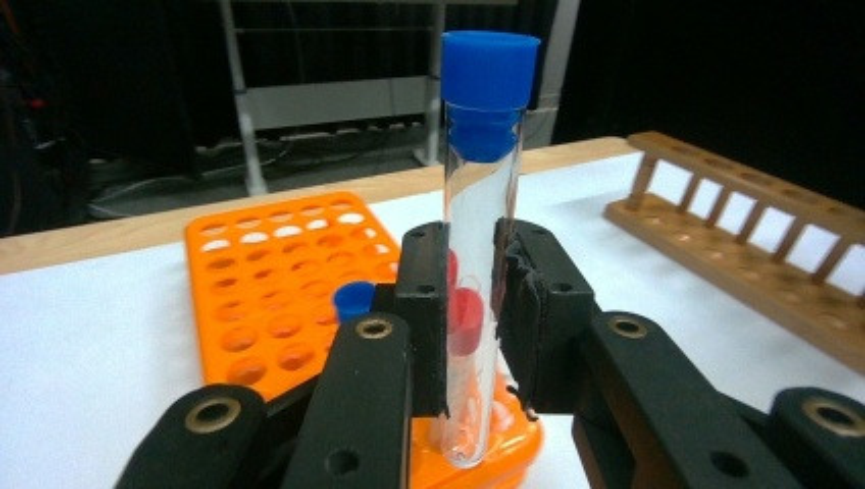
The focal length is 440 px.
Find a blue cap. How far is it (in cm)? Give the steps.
Location: (488, 58)
Edge pixels: (441, 67), (533, 73)
Size in pixels = sqrt((533 - 441)^2 + (73 - 67)^2) = 92 px
Physical size: about 1.3 cm
Depth = focal length * physical size / size in pixels = 440 * 1.3 / 92 = 6.2 cm
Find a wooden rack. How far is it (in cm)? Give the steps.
Location: (788, 292)
Edge pixels: (726, 289), (789, 183)
Size in pixels = sqrt((789 - 726)^2 + (289 - 183)^2) = 123 px
Physical size: about 8.8 cm
Depth = focal length * physical size / size in pixels = 440 * 8.8 / 123 = 31.5 cm
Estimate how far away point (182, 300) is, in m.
0.308
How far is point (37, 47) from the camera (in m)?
1.479
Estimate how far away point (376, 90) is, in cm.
174.1
